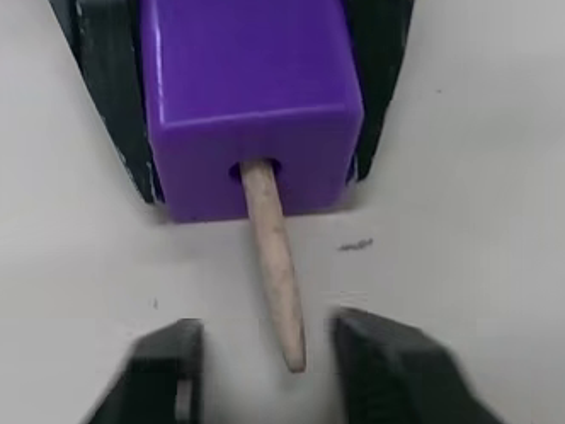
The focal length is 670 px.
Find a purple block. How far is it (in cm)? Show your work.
Position in the image: (251, 79)
Endpoints: (144, 96), (354, 72)
Size in pixels = √((354 − 144)² + (96 − 72)²) = 211 px
Real size ≈ 2.9 cm
Depth = focal length × real size / size in pixels = 670 × 2.9 / 211 = 9.2 cm
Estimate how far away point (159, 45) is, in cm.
9.3
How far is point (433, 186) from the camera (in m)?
0.112
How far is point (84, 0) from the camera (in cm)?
9.5
